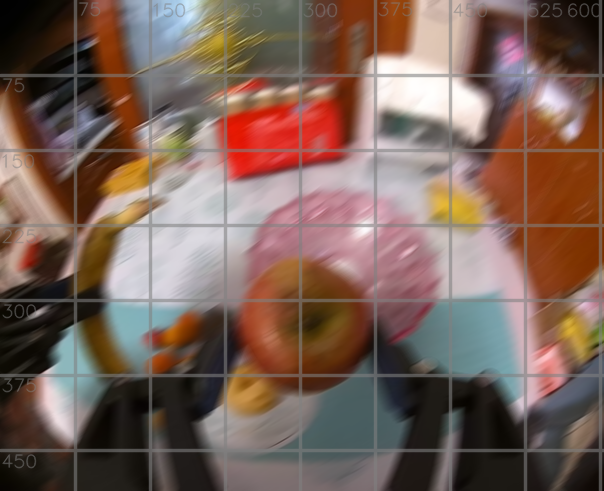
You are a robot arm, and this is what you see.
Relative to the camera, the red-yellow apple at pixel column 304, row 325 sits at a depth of 8.7 centimeters.
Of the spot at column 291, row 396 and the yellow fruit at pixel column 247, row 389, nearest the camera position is the yellow fruit at pixel column 247, row 389.
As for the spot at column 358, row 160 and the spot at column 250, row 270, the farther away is the spot at column 358, row 160.
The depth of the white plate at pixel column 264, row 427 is 24.3 centimeters.
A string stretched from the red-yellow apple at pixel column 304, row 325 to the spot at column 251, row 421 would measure 25.7 centimeters.
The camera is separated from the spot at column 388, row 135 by 42.0 centimeters.
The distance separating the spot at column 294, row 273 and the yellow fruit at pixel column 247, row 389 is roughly 20.2 centimeters.
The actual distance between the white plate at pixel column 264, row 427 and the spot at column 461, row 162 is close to 276.2 centimeters.
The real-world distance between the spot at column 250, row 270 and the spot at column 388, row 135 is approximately 39.8 centimeters.
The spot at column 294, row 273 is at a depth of 9.4 centimeters.
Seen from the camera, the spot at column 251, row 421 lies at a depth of 24.7 centimeters.
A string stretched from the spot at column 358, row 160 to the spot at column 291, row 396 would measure 56.1 centimeters.
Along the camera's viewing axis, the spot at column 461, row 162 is 191.7 centimeters out.
